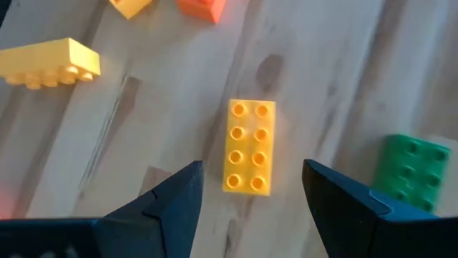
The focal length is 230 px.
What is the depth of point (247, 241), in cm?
17.3
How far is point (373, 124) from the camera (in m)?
0.170
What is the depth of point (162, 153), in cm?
18.6
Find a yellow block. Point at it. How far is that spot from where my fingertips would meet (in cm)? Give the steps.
Where the fingertips would meet: at (256, 169), depth ≈ 10.9 cm
Yellow block: at (250, 146), depth ≈ 16.0 cm
Ahead = object depth − fingertip depth = 16.0 − 10.9 = 5.1 cm
Right of the fingertips ≈ 0.1 cm
Down from the fingertips ≈ -0.7 cm
Straight-line distance = √(ahead² + right² + down²) = √(5.1² + 0.1² + (-0.7)²) = 5.1 cm
